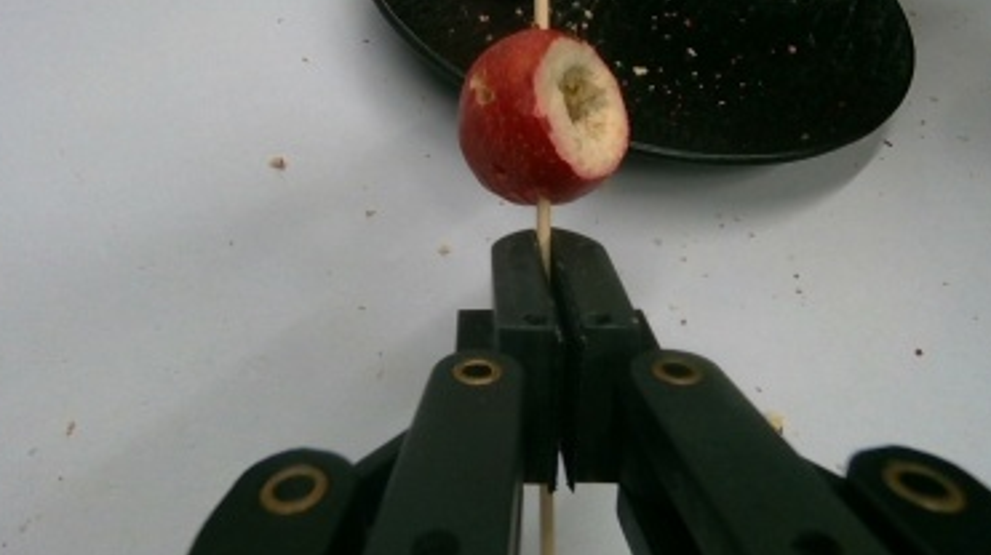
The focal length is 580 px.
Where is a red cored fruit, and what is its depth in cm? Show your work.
Pixel: (543, 118)
Edge pixels: (543, 30), (543, 198)
Size in the image = 198 - 30 = 168 px
Real size ≈ 2.4 cm
Depth = focal length * real size / size in the image = 580 * 2.4 / 168 = 8.3 cm
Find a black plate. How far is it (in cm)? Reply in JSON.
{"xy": [741, 20], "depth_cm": 22.8}
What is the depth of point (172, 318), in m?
0.14
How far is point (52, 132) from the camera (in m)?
0.17
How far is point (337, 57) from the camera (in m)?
0.20
